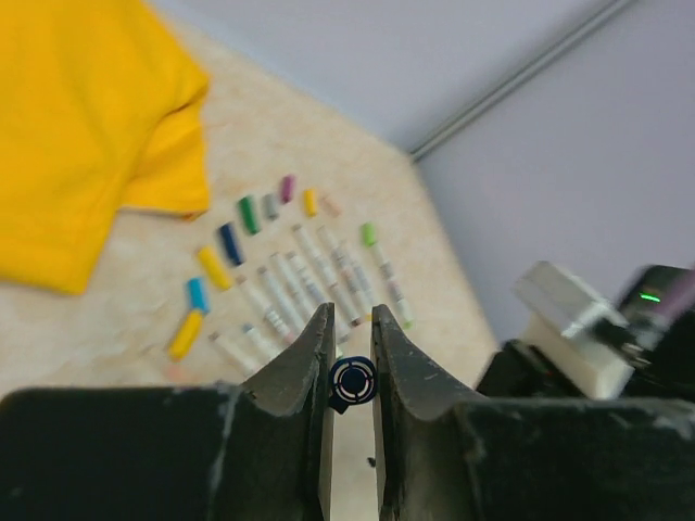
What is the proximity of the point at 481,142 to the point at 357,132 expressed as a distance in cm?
29.3

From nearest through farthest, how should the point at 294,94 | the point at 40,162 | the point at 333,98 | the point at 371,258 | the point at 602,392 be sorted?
the point at 602,392 → the point at 40,162 → the point at 371,258 → the point at 294,94 → the point at 333,98

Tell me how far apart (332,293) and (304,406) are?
41.8cm

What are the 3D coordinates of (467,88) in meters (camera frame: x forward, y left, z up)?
(0.872, -0.236, 0.357)

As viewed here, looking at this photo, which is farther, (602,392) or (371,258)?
(371,258)

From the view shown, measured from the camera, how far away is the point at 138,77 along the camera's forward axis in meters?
0.349

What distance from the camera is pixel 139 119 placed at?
34.0cm

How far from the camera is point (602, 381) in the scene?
0.212 metres

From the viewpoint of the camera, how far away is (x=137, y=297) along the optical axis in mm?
303

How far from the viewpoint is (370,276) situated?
1.860 feet

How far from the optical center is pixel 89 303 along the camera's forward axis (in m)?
0.277

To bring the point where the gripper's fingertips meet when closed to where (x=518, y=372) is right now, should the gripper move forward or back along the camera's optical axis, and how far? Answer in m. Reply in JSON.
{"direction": "forward", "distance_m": 0.085}

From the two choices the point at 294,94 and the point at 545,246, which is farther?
the point at 545,246

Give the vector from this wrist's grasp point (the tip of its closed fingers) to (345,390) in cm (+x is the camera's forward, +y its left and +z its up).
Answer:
(-4.2, 0.3, -1.4)

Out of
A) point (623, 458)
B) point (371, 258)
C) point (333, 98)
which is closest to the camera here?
point (623, 458)

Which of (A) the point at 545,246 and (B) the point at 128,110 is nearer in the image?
(B) the point at 128,110

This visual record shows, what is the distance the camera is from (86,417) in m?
0.033

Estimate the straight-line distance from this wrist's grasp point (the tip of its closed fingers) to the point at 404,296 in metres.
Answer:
0.469

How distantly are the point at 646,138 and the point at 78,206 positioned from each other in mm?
838

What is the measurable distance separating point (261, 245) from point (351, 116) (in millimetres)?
469

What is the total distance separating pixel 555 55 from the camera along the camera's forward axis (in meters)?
0.824

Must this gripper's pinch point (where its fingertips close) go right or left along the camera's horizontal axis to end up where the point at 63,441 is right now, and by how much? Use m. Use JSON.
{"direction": "left", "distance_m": 0.023}

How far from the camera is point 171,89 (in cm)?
38.1

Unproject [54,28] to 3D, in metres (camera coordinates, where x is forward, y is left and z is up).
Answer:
(0.290, 0.206, 0.161)

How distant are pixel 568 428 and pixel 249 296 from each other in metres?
0.370

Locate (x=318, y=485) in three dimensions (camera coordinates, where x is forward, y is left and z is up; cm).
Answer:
(7.5, 0.6, -4.0)

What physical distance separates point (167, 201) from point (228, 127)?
181 mm
